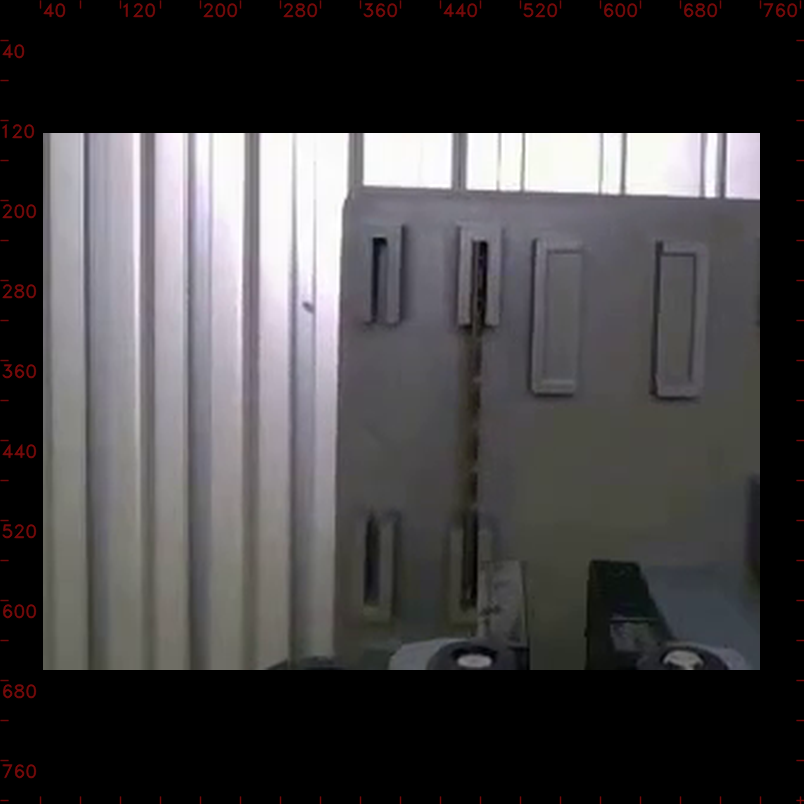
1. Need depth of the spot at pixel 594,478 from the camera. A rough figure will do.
It's about 14 inches away.
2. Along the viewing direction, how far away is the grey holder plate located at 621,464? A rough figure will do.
Somewhere near 14 inches.
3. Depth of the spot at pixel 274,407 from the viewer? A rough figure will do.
Depth: 15 inches.
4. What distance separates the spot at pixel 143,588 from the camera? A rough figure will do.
I'd say 15 inches.
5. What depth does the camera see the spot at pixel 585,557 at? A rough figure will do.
14 inches from the camera.
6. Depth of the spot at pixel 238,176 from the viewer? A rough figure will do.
About 14 inches.
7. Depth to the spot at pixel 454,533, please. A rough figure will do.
About 14 inches.
